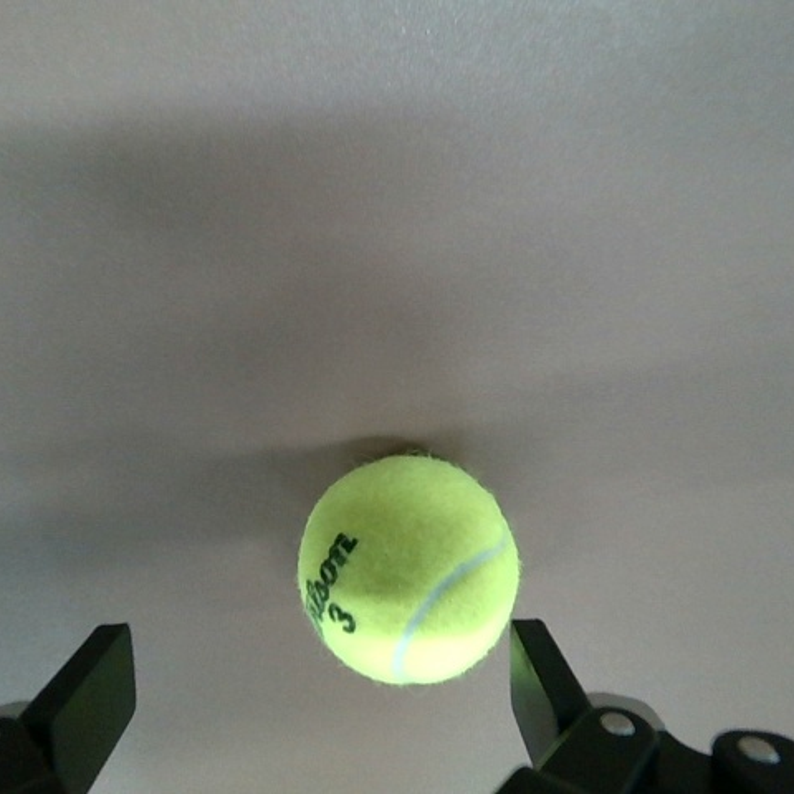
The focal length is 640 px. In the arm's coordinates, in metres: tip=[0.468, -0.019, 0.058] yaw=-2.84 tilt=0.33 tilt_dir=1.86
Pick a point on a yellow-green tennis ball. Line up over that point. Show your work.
Yellow-green tennis ball: pixel (411, 554)
Spot straight below the gripper: (325, 580)
Offset right in the image ≈ 0.023 m
Offset up in the image ≈ 0.011 m
Image right, in the arm's axes = (cos(yaw), sin(yaw)) = (cos(-2.84), sin(-2.84)) = (-0.955, -0.297)
Image up, in the arm's axes = (-sin(yaw), cos(yaw)) = (0.297, -0.955)
Move = offset right × image right + offset up × image up = 0.023 × (-0.955, -0.297) + 0.011 × (0.297, -0.955) = (-0.019, -0.017) m
Target = tip + move = (0.468, -0.019) + (-0.019, -0.017) = (0.449, -0.036) m
Distance to move = √((-0.019)² + (-0.017)²) = 0.025 m
Lined up to begin with (within 0.02 m)? 0.025 ≥ 0.02, so no
